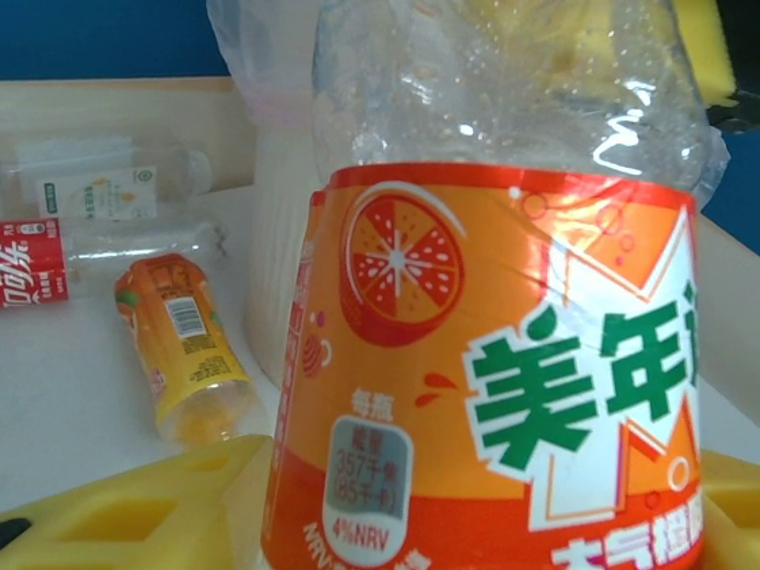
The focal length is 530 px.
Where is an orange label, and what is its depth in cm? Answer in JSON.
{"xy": [492, 432], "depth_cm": 5.7}
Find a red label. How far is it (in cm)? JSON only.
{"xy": [31, 245], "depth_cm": 36.6}
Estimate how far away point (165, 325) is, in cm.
35.7
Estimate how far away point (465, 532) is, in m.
0.056
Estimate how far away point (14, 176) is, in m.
0.390
